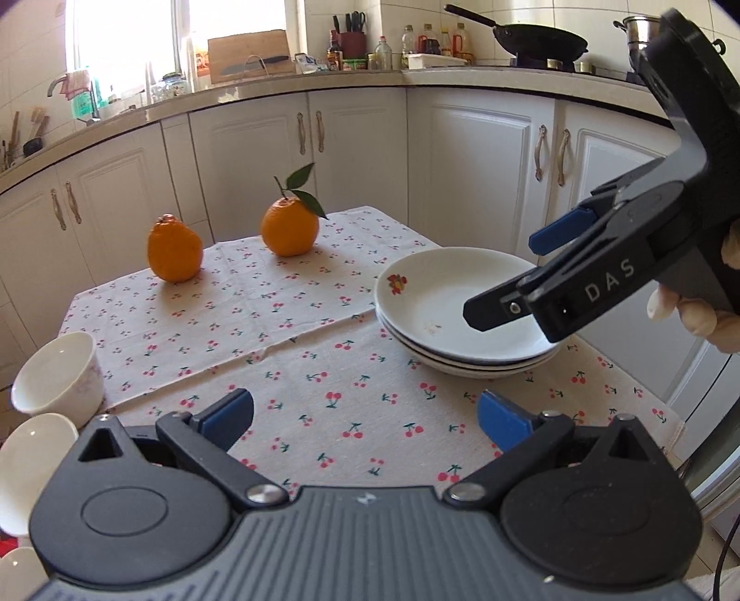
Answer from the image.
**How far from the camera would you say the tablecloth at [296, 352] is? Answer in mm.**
313 mm

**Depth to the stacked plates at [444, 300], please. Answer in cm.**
34.8 cm

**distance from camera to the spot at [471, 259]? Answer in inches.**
14.5 in

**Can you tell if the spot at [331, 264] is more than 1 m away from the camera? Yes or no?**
no

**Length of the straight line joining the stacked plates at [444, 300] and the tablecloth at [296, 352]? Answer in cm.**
15.7 cm

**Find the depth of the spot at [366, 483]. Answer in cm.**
20.5 cm

